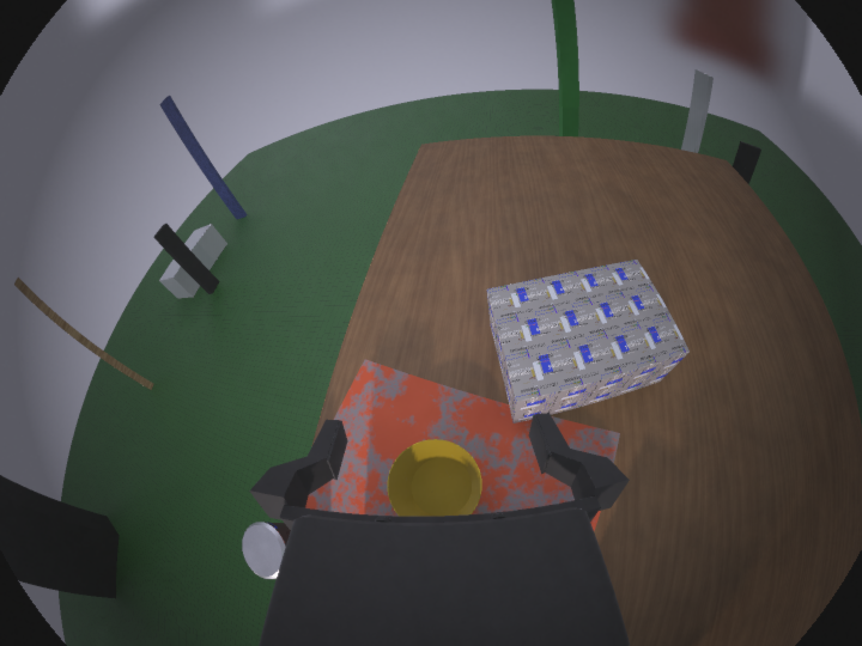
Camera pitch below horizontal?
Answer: 54 degrees
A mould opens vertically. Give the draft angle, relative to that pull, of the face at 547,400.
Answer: 1 degree
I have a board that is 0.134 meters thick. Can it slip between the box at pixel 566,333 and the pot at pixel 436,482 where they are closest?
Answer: no
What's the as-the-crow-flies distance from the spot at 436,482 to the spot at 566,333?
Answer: 0.248 meters
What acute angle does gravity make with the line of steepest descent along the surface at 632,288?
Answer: 90 degrees
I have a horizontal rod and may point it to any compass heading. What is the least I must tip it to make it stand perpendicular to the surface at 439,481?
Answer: 90 degrees
